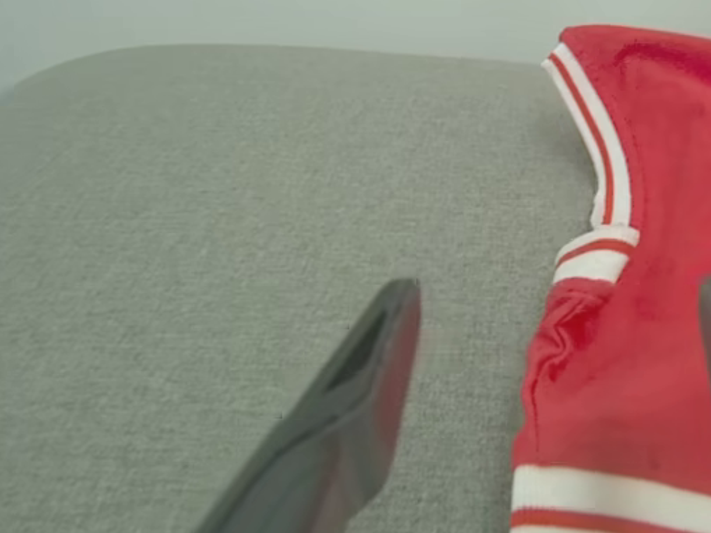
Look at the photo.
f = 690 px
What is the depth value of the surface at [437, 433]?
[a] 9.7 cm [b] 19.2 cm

b

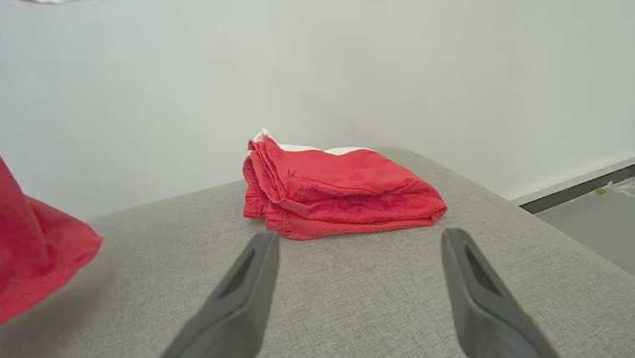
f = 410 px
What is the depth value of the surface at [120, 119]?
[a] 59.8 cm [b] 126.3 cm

a

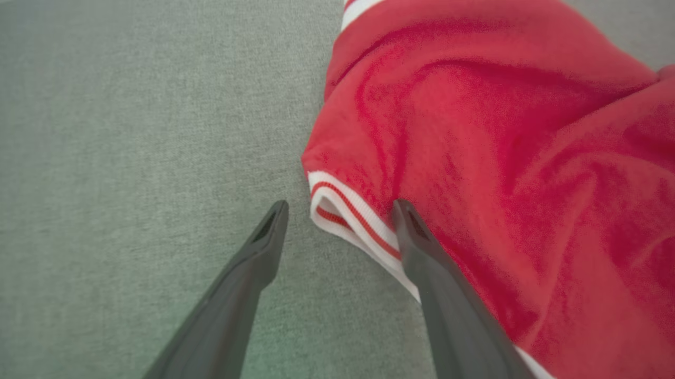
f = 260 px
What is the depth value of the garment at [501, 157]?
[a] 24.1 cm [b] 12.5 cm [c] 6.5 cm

b

